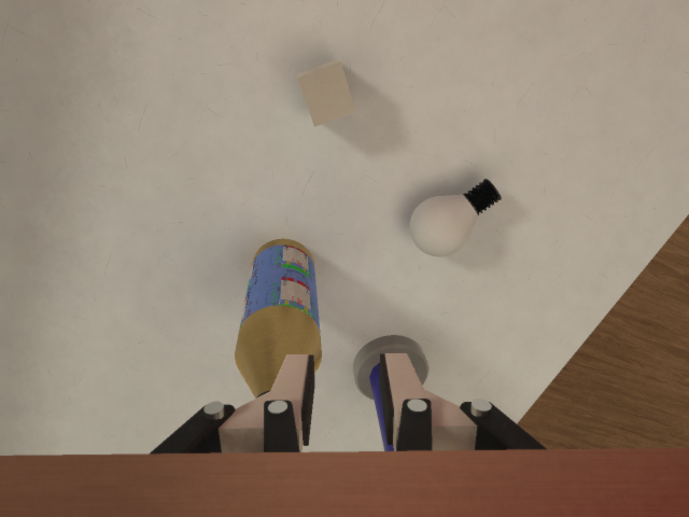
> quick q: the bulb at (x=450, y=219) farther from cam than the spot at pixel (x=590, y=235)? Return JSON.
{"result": false}
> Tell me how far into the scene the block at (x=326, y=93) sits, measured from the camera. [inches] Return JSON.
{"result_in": 12.9}
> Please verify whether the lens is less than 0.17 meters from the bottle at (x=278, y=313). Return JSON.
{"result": false}
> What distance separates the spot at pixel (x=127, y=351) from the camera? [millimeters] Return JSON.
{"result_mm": 471}
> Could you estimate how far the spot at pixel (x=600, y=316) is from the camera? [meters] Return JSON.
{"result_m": 0.518}
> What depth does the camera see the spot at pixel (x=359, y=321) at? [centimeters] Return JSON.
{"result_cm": 48.4}
